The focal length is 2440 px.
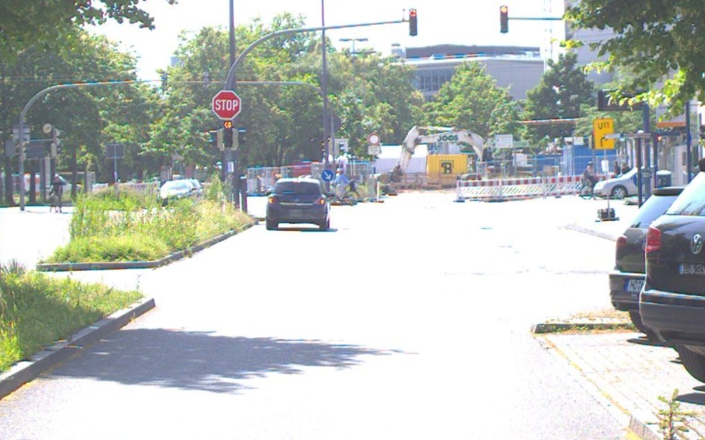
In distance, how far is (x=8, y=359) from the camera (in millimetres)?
17336

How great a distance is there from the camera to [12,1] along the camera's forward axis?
79.1 ft

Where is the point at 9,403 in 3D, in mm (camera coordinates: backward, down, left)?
(-15887, 1182, 2226)

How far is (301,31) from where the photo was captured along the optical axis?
77.1 metres

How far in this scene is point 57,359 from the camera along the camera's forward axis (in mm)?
18446

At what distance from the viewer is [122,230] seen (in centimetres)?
4261

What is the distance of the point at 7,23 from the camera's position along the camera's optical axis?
24.1m

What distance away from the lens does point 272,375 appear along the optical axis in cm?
1874

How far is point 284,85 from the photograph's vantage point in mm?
76074

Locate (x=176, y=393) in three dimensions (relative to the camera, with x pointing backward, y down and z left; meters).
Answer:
(-17.13, 1.21, 1.23)

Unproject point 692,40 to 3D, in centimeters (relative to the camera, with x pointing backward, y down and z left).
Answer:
(-2554, -187, -357)

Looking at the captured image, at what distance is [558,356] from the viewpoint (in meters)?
20.2
